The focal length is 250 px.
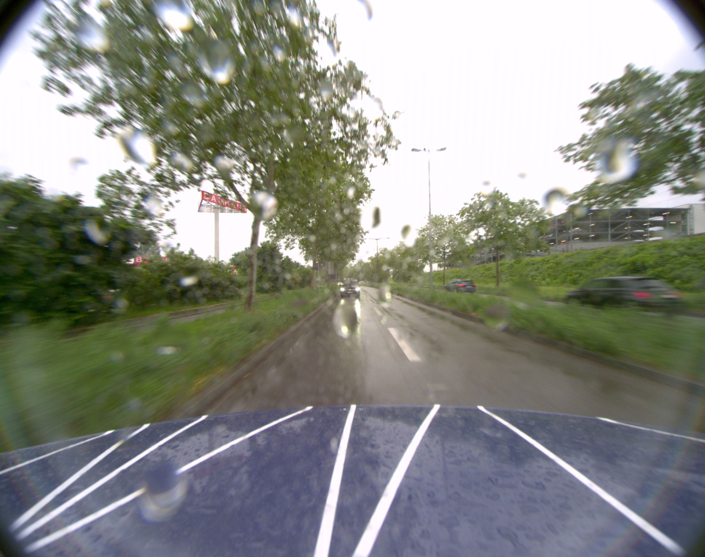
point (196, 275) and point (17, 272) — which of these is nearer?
point (17, 272)

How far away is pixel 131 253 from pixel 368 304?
482 inches

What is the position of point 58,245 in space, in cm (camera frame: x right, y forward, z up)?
(-1007, 845, 122)

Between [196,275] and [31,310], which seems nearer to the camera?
[31,310]

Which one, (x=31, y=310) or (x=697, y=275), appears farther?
(x=697, y=275)

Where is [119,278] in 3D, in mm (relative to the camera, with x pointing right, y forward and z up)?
(-10080, 10641, 136)

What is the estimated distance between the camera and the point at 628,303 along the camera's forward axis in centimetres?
908

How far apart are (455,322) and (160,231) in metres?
12.3

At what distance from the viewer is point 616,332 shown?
4.75 metres

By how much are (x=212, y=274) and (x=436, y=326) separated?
1697 cm

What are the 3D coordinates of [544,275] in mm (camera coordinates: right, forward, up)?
(28328, 36811, 798)

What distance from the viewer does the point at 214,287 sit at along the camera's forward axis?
1876 centimetres

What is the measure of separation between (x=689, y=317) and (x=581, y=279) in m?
26.7

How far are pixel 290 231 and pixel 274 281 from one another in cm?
816

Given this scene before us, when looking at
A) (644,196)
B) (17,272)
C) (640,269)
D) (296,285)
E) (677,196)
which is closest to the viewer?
(17,272)

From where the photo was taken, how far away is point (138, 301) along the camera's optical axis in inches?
525

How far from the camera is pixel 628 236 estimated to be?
7358cm

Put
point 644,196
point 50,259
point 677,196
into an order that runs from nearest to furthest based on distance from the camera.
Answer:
point 50,259
point 677,196
point 644,196

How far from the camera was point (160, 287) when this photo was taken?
49.2 feet

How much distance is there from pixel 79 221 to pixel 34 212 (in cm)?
103

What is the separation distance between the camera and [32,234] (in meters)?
8.25

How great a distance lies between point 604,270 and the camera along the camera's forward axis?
92.0 ft

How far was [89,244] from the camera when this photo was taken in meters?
9.58
